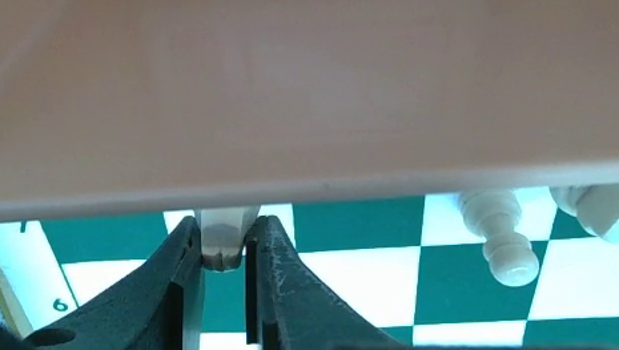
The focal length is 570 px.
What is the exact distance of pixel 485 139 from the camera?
5.0cm

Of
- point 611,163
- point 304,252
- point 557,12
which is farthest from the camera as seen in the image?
point 304,252

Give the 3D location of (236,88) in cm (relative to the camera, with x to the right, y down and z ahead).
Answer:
(-0.8, -0.9, 6.0)

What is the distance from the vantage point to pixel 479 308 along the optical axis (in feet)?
0.628

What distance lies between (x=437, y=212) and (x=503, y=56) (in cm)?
10.8

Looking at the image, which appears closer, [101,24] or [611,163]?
[611,163]

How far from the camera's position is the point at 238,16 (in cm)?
7.5

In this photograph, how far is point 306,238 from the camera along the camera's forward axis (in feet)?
0.559

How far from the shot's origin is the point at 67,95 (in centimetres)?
6.1

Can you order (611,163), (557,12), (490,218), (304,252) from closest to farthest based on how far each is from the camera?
(611,163) → (557,12) → (490,218) → (304,252)

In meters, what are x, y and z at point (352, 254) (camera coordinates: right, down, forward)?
(0.012, 0.024, 0.175)

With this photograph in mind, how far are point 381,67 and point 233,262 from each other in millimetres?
79

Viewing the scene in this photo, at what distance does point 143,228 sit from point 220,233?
47mm

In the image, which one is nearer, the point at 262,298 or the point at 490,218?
the point at 262,298

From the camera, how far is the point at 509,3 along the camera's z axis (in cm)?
7.1

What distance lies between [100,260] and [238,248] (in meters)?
0.066

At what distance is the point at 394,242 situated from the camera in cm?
17.2

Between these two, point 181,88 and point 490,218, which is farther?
point 490,218

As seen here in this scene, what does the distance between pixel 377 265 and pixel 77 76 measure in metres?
0.129

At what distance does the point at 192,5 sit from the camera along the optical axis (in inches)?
3.10

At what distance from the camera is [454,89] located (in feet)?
0.185

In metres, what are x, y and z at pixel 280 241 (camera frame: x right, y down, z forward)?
(-0.007, 0.014, 0.123)

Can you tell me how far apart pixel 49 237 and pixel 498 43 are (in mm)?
147
